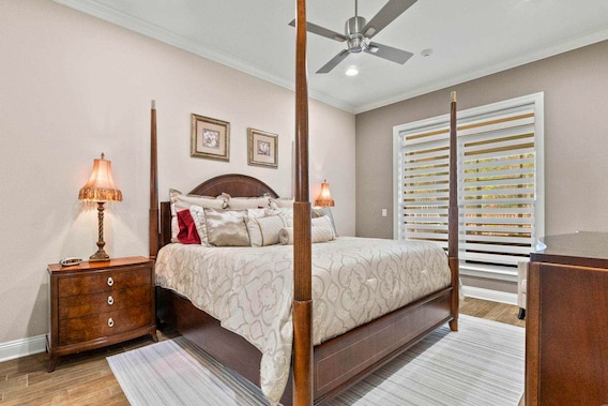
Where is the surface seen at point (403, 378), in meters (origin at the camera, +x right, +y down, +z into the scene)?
(0.66, 1.18, 1.94)

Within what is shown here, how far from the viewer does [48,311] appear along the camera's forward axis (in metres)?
2.33

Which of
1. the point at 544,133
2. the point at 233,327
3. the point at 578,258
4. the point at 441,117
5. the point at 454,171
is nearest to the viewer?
the point at 578,258

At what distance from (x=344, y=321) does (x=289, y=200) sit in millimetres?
2273

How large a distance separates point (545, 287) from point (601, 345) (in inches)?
6.6

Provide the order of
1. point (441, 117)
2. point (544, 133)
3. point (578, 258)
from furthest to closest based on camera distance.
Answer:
point (441, 117) → point (544, 133) → point (578, 258)

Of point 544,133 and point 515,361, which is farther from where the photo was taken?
point 544,133

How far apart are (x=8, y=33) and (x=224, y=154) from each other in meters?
1.92

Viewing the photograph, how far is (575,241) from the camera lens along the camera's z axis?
1.28 meters

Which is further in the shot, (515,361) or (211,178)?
(211,178)

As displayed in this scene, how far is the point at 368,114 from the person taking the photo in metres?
5.13

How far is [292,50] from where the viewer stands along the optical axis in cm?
344

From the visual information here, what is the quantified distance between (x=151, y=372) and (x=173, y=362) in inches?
6.5

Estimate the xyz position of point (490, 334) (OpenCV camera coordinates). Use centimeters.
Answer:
(168, 118, 259)

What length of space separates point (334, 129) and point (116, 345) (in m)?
4.05

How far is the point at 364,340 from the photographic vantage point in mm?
1753

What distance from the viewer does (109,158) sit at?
2.75m

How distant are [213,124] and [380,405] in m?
3.10

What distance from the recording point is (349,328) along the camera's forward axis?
1.66 metres

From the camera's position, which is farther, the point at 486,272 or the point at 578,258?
the point at 486,272

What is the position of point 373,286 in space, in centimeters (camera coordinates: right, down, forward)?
(44, 53, 184)

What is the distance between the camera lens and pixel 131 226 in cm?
285

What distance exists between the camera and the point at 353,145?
5.30 meters
